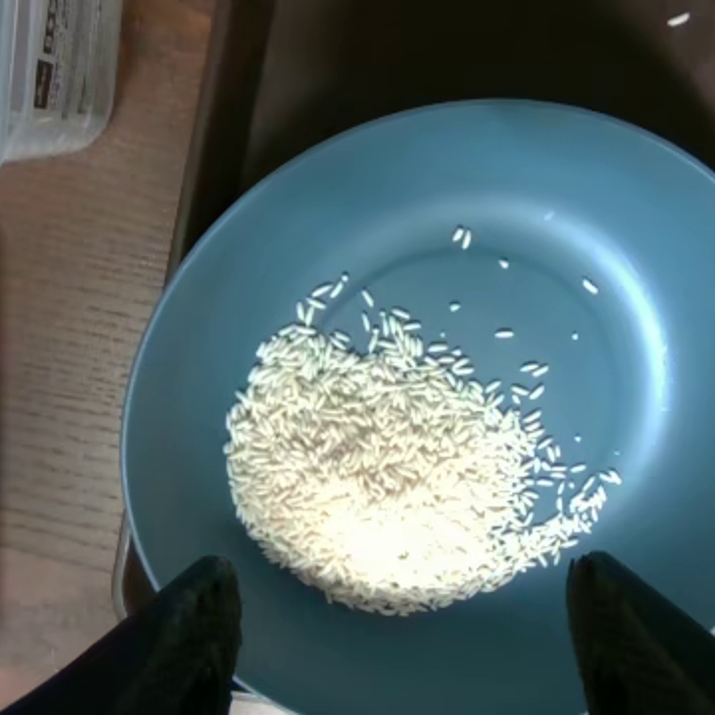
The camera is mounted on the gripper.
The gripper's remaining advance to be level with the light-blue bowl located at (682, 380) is 126 millimeters.
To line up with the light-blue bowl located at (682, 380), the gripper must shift right.
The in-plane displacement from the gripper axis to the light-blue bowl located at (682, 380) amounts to 96 millimeters to the right and 33 millimeters down.
